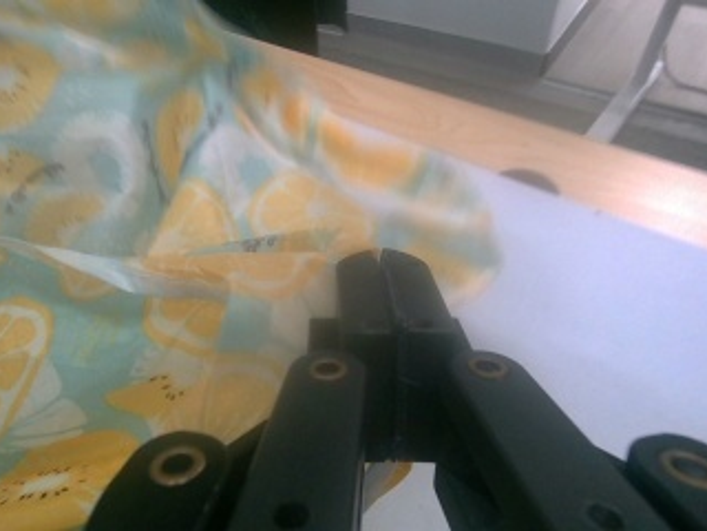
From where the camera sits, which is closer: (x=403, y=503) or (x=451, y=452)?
(x=451, y=452)

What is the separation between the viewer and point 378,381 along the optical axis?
0.274 ft

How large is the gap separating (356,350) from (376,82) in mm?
412

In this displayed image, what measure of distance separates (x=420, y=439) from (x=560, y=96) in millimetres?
1599

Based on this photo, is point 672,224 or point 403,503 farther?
point 672,224

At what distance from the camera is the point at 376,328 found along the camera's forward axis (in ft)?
0.28

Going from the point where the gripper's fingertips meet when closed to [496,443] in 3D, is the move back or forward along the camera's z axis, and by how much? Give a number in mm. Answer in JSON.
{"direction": "back", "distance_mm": 54}

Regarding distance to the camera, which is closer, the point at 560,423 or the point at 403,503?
the point at 560,423

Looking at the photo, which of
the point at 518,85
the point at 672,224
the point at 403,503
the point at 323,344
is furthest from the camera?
the point at 518,85

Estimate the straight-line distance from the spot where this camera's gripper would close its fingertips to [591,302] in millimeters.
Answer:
193

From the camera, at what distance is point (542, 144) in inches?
14.80

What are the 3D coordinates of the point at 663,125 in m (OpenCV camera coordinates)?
(0.850, -0.385, 1.343)

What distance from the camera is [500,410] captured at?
0.210 feet

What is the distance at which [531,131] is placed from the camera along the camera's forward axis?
0.39 metres

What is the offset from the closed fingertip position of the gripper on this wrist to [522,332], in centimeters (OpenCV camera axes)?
(8.3, 2.8, 13.9)

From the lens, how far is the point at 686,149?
1285 mm

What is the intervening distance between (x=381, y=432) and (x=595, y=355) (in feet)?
0.65

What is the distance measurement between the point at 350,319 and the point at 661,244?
265mm

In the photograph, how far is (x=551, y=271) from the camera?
0.905ft

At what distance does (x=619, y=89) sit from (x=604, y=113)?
6.22 inches

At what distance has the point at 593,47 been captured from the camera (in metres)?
1.61

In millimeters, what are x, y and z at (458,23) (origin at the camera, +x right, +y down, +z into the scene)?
(340, -788, 1571)

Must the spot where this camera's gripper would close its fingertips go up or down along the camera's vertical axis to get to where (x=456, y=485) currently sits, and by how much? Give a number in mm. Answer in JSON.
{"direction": "down", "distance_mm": 27}

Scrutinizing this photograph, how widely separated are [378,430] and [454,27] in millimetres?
1741

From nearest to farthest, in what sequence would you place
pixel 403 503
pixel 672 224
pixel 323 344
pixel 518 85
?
pixel 323 344 < pixel 403 503 < pixel 672 224 < pixel 518 85

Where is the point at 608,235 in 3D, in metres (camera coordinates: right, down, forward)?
(0.151, -0.018, 0.289)

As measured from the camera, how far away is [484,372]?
0.237 ft
